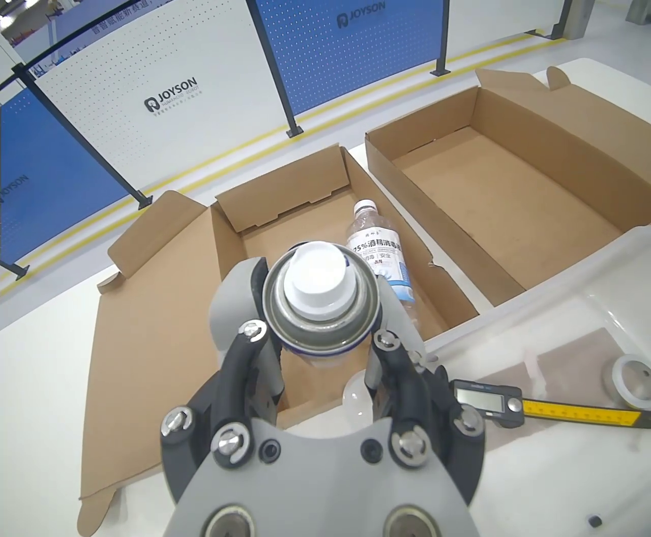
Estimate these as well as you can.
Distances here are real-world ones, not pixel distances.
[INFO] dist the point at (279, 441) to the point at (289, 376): 0.228m
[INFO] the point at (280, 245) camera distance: 0.376m
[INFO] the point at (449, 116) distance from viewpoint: 0.393m
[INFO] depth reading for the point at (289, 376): 0.277m
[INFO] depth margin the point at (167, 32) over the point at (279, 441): 1.359m
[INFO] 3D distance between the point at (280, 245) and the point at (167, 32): 2.080m
